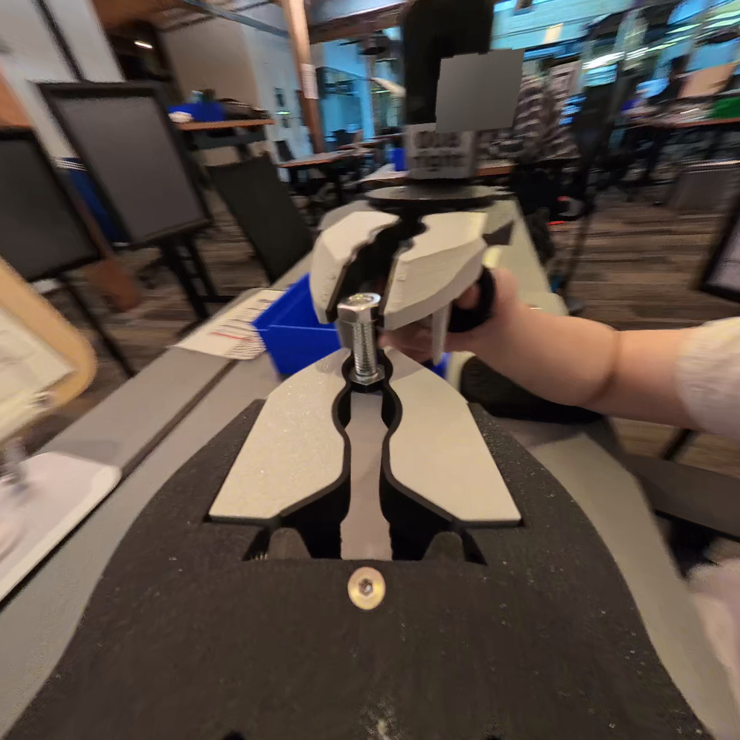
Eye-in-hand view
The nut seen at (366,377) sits 11.0 centimeters from the camera.
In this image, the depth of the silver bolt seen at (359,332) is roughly 10.1 centimeters.
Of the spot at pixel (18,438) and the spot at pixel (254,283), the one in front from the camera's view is the spot at pixel (18,438).
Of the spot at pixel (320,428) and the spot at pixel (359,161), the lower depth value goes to the spot at pixel (320,428).
